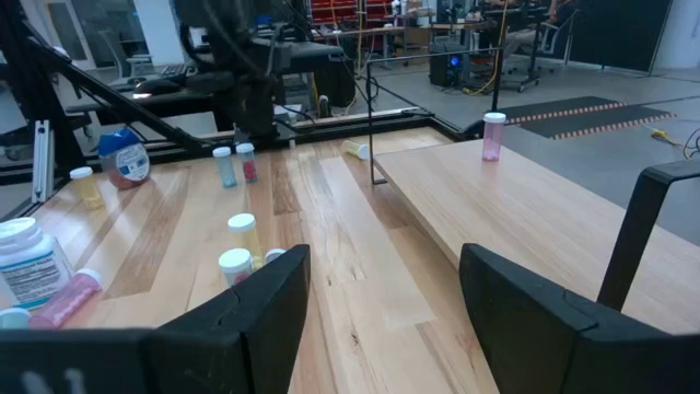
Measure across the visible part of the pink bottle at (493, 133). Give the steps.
Real size ≈ 6.5 cm
Endpoints: (492, 160), (495, 112)
Apparent size = √((495 - 492)² + (160 - 112)²) = 48 px
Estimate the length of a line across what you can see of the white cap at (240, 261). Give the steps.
Real size ≈ 2.7 cm
Endpoints: (219, 261), (252, 261)
Apparent size = 252 - 219 = 33 px
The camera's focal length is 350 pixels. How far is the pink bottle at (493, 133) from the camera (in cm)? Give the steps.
Depth = focal length × real size / apparent size = 350 × 6.5 / 48 = 47.4 cm
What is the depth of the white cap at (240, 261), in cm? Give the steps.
Depth = focal length × real size / apparent size = 350 × 2.7 / 33 = 28.6 cm
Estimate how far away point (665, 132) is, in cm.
305.1
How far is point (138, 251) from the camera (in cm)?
42.6
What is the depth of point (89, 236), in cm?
46.5
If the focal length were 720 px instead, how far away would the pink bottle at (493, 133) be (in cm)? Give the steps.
Depth = focal length × real size / apparent size = 720 × 6.5 / 48 = 97.5 cm
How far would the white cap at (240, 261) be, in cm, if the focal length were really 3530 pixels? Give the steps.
Depth = focal length × real size / apparent size = 3530 × 2.7 / 33 = 288.8 cm
